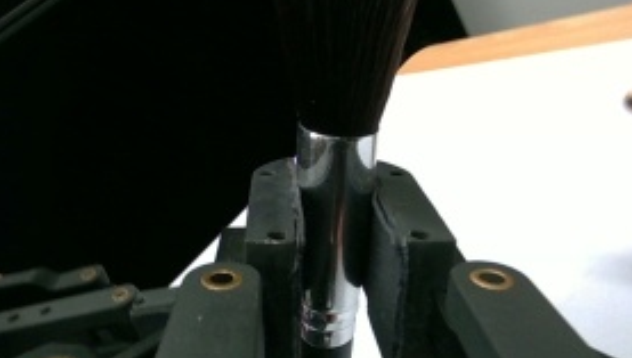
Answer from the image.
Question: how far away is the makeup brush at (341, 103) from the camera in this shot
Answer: About 8 centimetres.

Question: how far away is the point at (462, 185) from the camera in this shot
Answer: About 38 centimetres.

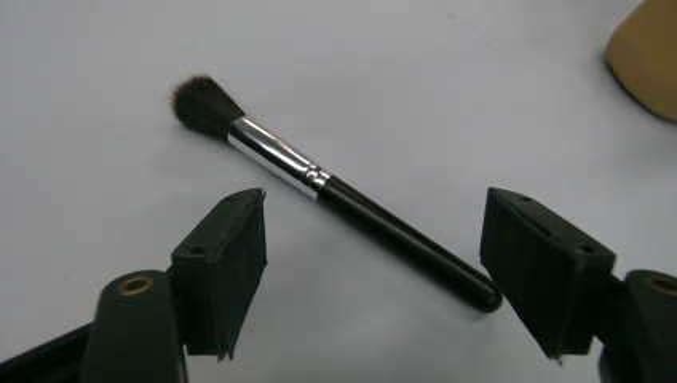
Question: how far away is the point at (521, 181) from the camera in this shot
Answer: About 15 centimetres.

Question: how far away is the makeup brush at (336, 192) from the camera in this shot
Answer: About 13 centimetres.

